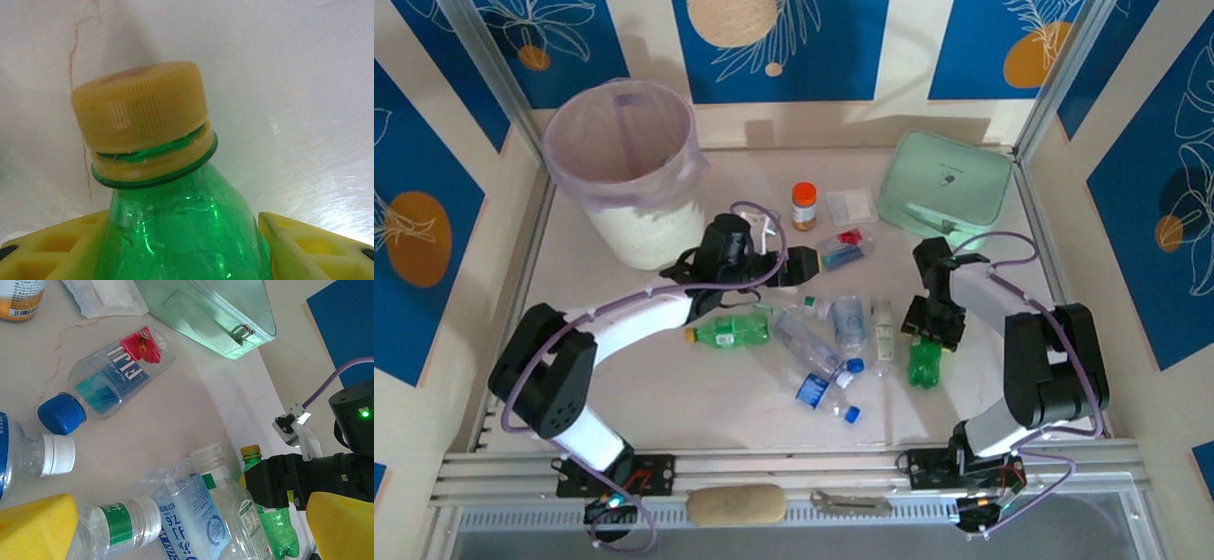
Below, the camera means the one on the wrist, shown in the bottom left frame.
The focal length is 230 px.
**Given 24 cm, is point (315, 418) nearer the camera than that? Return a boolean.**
False

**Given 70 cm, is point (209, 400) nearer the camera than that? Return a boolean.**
True

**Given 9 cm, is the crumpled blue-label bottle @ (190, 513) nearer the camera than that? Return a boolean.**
False

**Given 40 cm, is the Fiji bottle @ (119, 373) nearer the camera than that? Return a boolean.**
True

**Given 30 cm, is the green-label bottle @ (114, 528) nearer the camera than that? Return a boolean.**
True

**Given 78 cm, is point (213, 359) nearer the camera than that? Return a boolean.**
True

